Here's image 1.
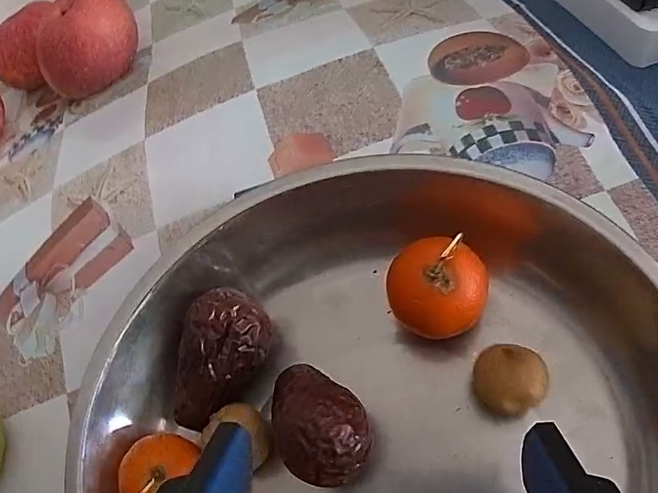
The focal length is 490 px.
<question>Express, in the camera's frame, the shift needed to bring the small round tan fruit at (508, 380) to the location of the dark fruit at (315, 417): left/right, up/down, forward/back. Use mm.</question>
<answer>left: 61 millimetres, down: 9 millimetres and back: 10 millimetres</answer>
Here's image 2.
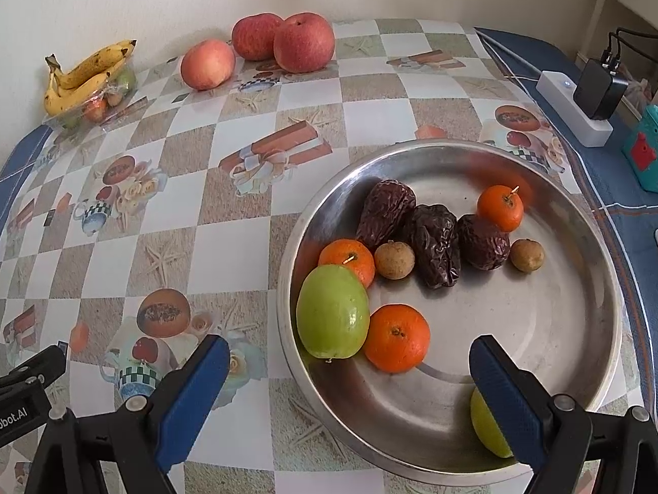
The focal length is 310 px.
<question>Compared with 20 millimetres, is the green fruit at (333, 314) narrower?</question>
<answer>nope</answer>
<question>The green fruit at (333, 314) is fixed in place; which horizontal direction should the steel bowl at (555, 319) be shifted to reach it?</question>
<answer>left</answer>
